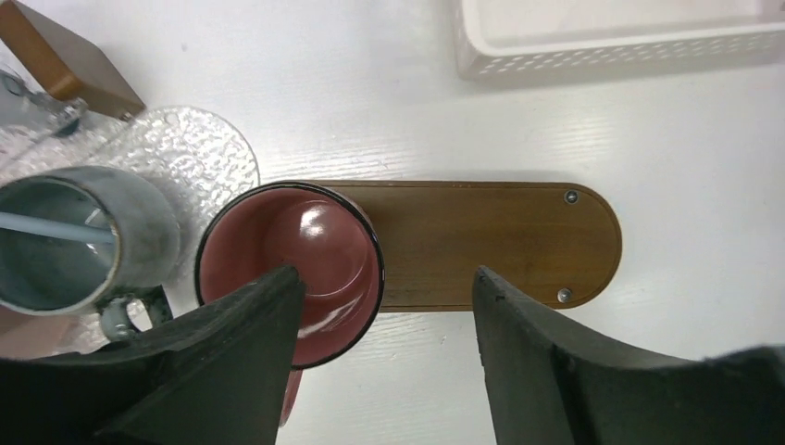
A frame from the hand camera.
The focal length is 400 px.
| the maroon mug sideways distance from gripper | Left 7.4 cm |
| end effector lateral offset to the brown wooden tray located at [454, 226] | Right 4.6 cm |
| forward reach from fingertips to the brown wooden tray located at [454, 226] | 11.3 cm |
